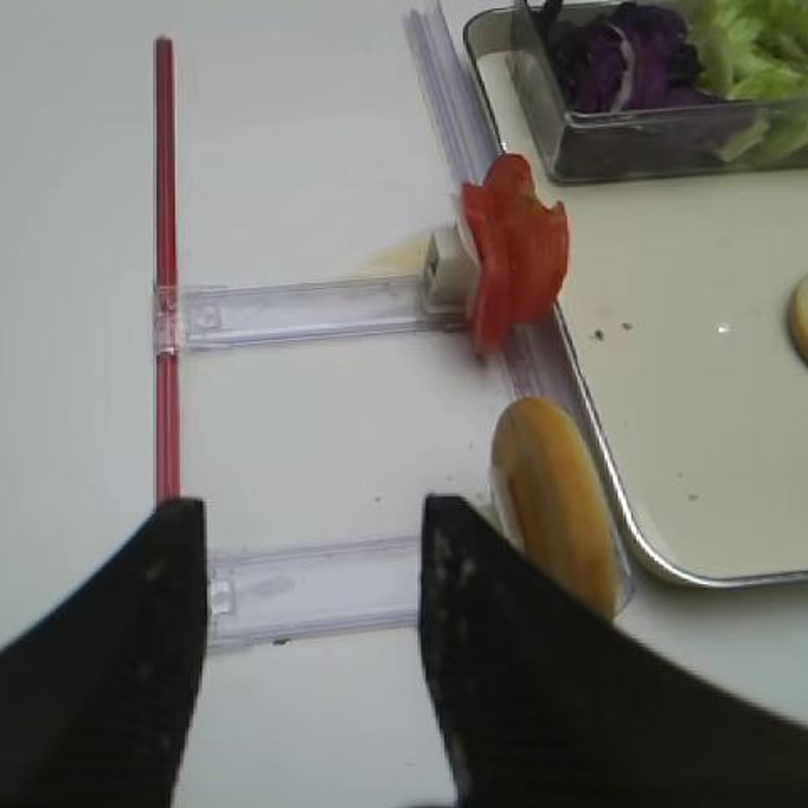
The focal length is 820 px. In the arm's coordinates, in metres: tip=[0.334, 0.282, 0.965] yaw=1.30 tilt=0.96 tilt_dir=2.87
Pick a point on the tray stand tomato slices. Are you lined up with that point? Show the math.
Tray stand tomato slices: at (514, 253)
Going straight down, the gripper lands at: (307, 769)
Gap right in the picture ≈ 0.093 m
Gap up in the picture ≈ 0.199 m
Picture right, in the arm's axes = (cos(yaw), sin(yaw)) = (cos(1.30), sin(1.30)) = (0.267, 0.964)
Picture up, in the arm's axes = (-sin(yaw), cos(yaw)) = (-0.964, 0.267)
Move = gap right * picture right + gap up * picture up = 0.093 * (0.267, 0.964) + 0.199 * (-0.964, 0.267) = (-0.167, 0.143) m
New position = tip + move = (0.334, 0.282) + (-0.167, 0.143) = (0.167, 0.425) m
Length of the move = sqrt((-0.167)^2 + 0.143^2) = 0.220 m
Lined up (within 0.02 m)? 0.220 >= 0.02, so no
